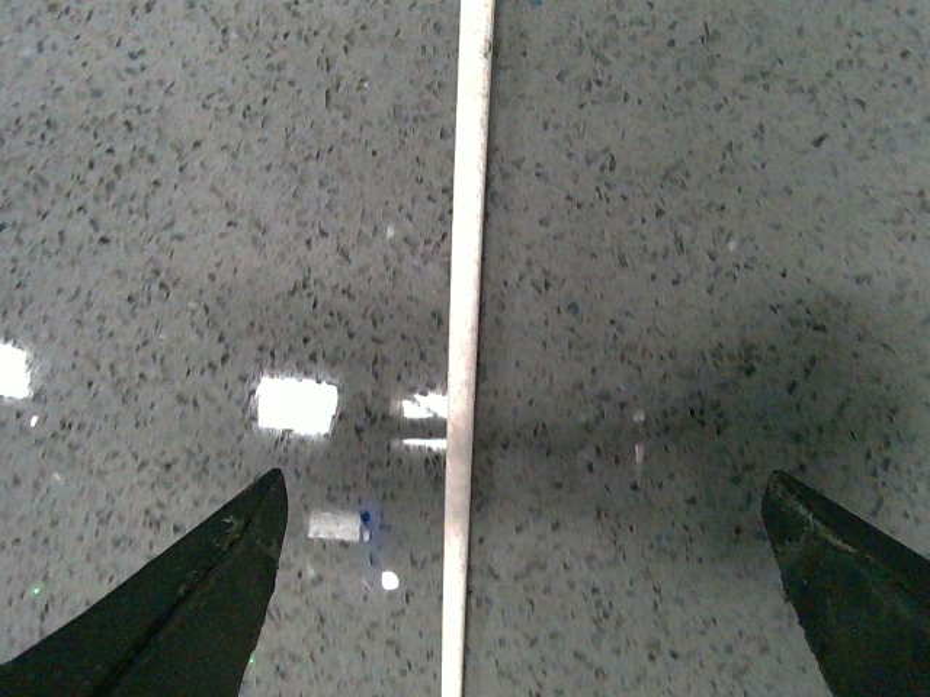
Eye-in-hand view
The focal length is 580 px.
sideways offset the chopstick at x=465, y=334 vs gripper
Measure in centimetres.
0.8 centimetres left, approximately.
